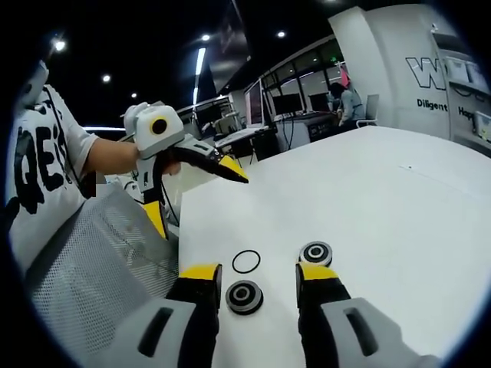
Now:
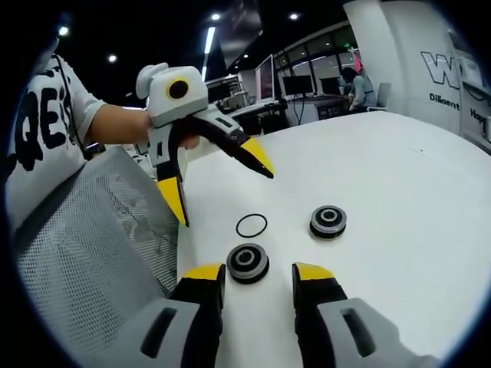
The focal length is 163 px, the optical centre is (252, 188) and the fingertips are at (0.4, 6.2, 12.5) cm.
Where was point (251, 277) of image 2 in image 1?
[247, 310]
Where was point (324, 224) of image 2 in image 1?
[312, 260]
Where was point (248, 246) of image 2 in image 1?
[244, 283]
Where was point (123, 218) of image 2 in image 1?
[122, 247]
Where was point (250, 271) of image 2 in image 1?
[246, 305]
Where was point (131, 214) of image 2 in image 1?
[128, 242]
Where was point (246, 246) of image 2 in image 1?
[242, 283]
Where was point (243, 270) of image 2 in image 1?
[240, 304]
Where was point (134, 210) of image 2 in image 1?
[130, 236]
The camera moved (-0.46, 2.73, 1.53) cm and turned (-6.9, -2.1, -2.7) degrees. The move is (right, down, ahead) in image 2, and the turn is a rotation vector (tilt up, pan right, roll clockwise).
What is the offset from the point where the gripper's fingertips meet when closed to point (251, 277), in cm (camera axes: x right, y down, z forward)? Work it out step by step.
Same point in image 1: (247, 310)
Lens distortion: too large to triangulate
Estimated depth ~ 13.6 cm
Right of the camera ~ -0.1 cm
Down from the camera ~ 8.4 cm
Offset = (right, down, depth) - fingertips = (-0.1, 8.4, 13.6) - (0.4, 6.2, 12.5) = (-0.5, 2.2, 1.1) cm
Between the fingers? no
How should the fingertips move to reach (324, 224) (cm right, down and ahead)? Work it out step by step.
Same point in image 1: (312, 260)
Lens distortion: too large to triangulate
Estimated depth ~ 16.1 cm
Right of the camera ~ 7.8 cm
Down from the camera ~ 3.9 cm
Offset = (right, down, depth) - fingertips = (7.8, 3.9, 16.1) - (0.4, 6.2, 12.5) = (7.4, -2.3, 3.6) cm
Between the fingers? no
